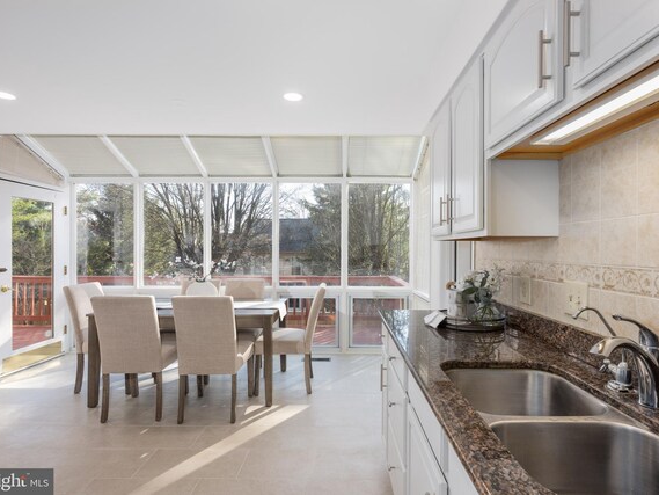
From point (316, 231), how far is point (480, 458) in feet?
13.2

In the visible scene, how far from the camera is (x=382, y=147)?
429cm

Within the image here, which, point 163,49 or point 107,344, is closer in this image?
point 163,49

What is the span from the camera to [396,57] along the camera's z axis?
2310 mm

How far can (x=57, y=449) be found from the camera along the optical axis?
2.48 meters

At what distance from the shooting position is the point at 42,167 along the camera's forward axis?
4472 mm

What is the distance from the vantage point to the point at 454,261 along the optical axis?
10.5 ft

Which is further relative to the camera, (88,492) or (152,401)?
(152,401)

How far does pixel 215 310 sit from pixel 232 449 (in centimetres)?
91

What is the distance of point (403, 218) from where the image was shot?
4.62 m

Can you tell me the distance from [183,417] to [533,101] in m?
2.95

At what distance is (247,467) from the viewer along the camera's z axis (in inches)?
87.8

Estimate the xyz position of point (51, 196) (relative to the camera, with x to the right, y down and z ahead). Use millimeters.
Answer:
(-3238, -594, 4540)

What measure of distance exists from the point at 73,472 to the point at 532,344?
2569mm

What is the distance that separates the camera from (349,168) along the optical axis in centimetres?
457

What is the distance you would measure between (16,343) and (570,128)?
5.20 meters

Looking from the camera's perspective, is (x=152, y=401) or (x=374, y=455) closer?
(x=374, y=455)

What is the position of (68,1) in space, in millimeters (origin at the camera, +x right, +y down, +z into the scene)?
(-1262, -1192, 1885)

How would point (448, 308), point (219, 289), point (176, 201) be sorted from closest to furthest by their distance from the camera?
point (448, 308)
point (219, 289)
point (176, 201)

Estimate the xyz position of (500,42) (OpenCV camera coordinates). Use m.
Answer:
(0.62, -0.75, 1.35)

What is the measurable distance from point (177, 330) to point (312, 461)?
1302 millimetres

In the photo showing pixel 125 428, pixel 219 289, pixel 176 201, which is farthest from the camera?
pixel 176 201

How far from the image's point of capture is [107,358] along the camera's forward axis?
2.88 meters
